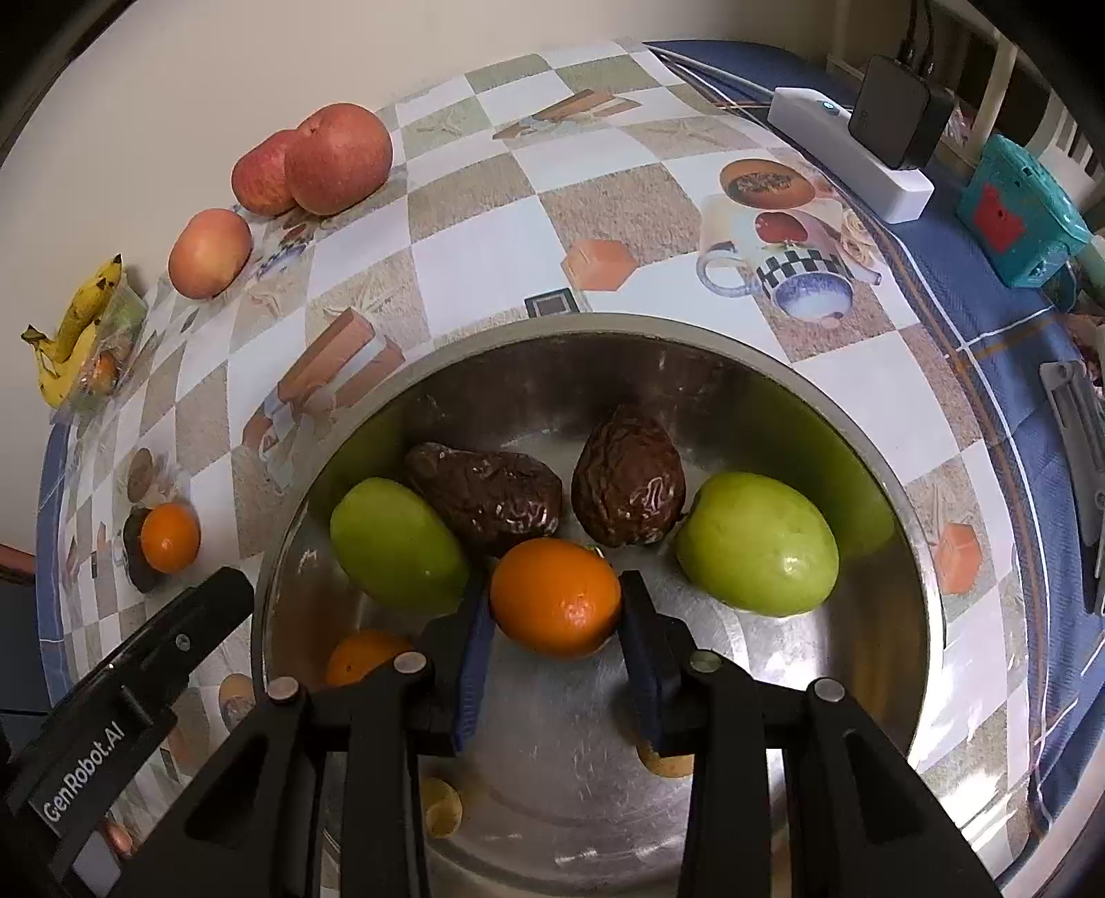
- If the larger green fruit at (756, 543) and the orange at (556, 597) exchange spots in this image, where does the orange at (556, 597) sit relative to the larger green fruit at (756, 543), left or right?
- Right
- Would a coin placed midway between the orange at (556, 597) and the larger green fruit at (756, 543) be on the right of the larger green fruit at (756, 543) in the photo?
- No
